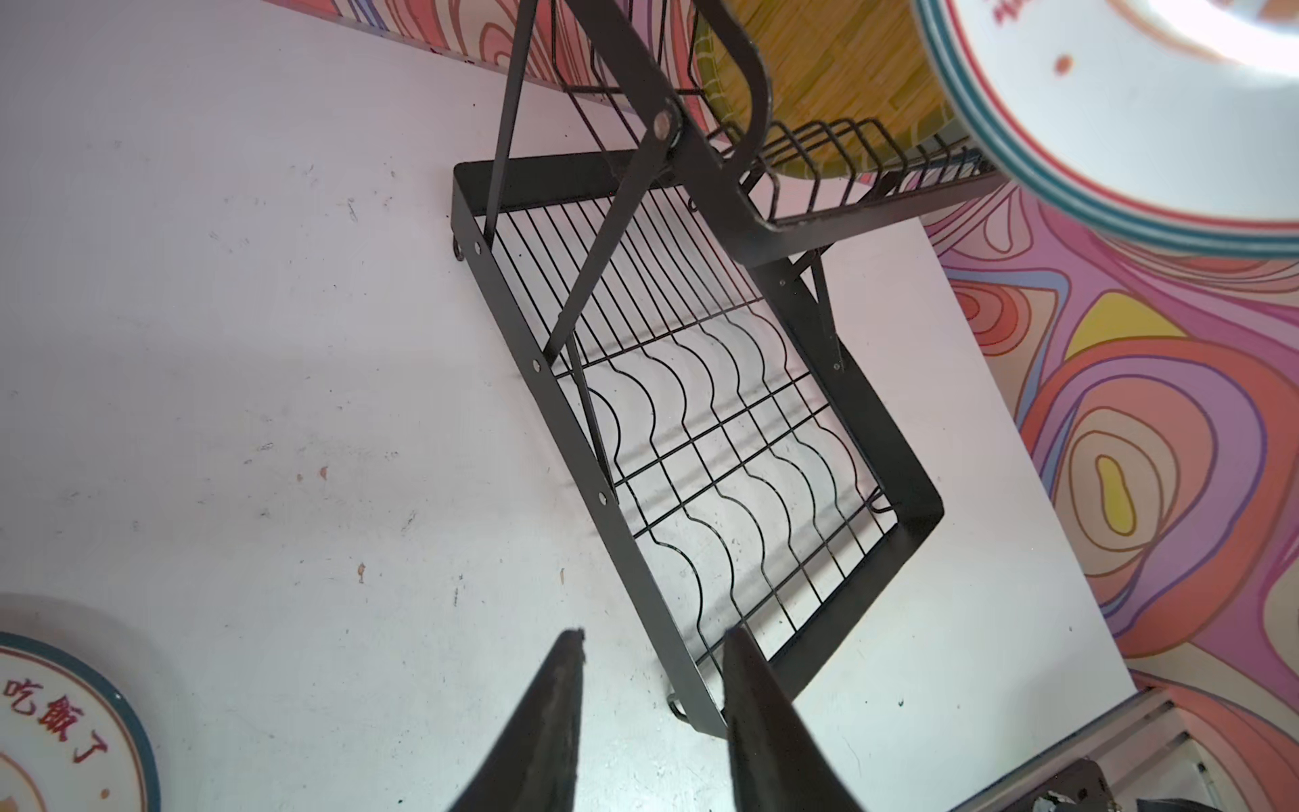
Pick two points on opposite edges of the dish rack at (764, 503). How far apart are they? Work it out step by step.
Real size: about 29.8 cm
Edge pixels: (645, 630), (753, 45)
Apparent size = sqrt((753 - 645)^2 + (630 - 45)^2) = 595 px
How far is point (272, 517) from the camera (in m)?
0.266
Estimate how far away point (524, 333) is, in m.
0.315
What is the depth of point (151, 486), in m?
0.250
